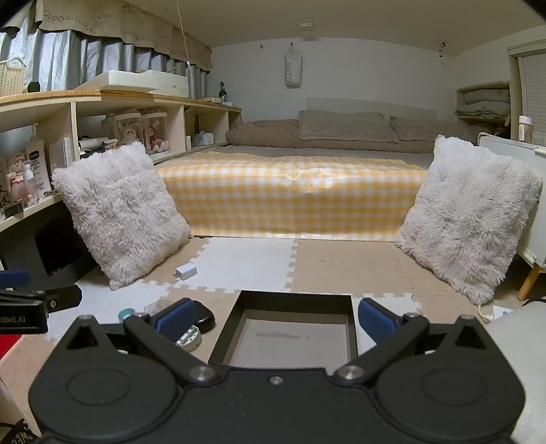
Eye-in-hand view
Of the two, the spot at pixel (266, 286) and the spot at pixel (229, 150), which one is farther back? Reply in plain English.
The spot at pixel (229, 150) is deeper.
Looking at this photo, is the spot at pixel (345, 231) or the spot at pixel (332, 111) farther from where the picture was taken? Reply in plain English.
The spot at pixel (332, 111) is the more distant one.
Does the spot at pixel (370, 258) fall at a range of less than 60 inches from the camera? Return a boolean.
true
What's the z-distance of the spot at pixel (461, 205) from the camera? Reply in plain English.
The spot at pixel (461, 205) sits about 19.2 inches away.
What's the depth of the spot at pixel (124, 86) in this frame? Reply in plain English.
It's 24.2 inches away.
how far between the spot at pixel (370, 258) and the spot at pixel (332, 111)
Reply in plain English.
About 66.6 inches apart.
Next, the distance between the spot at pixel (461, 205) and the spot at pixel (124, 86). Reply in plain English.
41.0 inches
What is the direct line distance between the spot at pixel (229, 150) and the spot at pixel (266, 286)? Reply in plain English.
That's roughly 49.7 inches.
